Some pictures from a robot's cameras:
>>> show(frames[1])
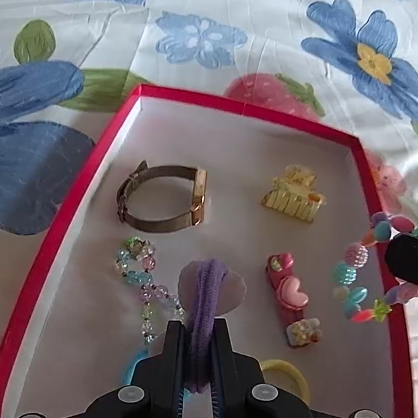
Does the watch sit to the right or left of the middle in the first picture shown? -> left
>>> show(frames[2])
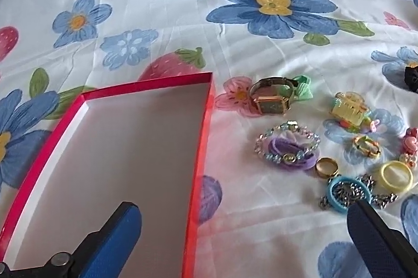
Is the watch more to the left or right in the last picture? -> right
